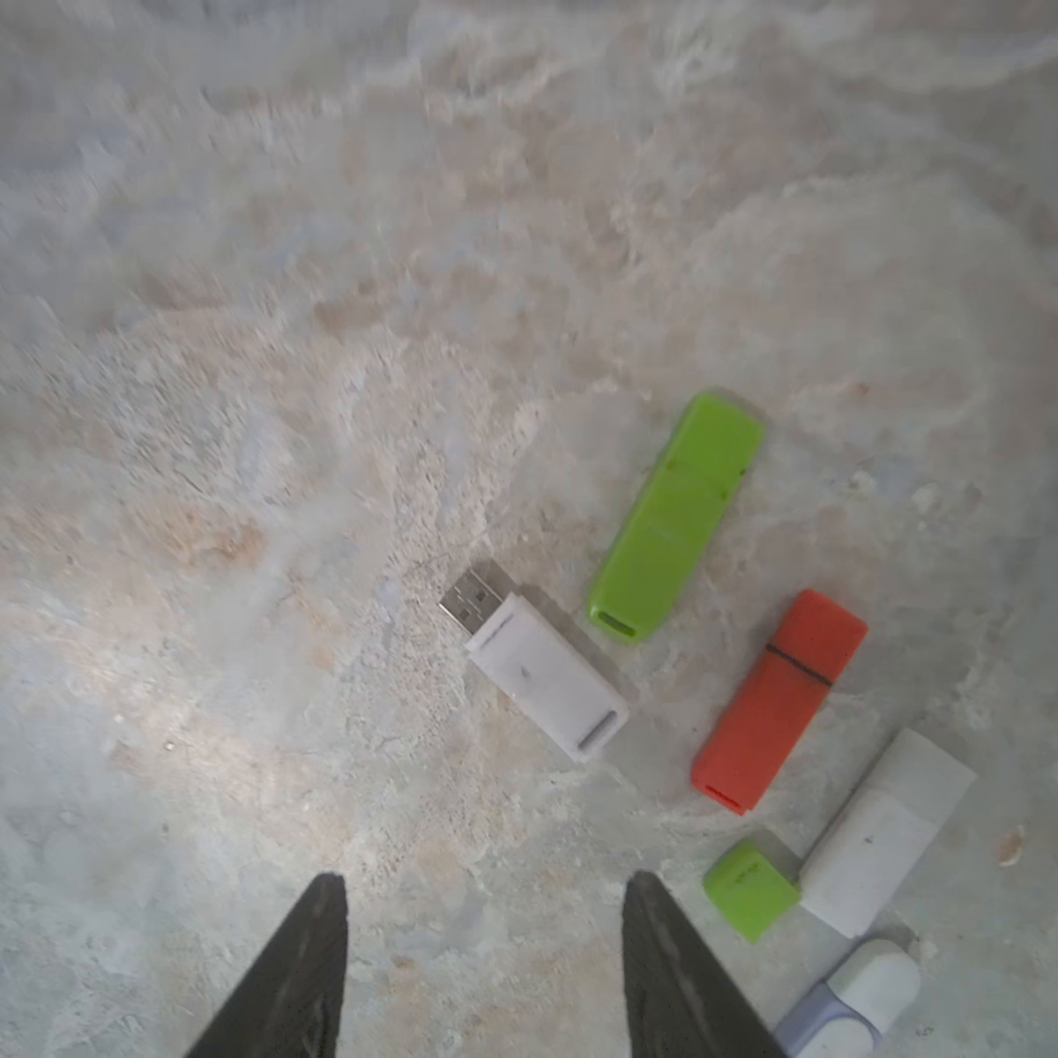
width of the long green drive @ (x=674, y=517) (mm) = 21
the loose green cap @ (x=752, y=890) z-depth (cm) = 15.6
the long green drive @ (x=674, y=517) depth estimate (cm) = 14.5
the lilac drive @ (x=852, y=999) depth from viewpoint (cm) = 16.0
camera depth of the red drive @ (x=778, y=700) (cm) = 15.2
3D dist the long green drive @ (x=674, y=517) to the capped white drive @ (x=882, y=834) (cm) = 9.6
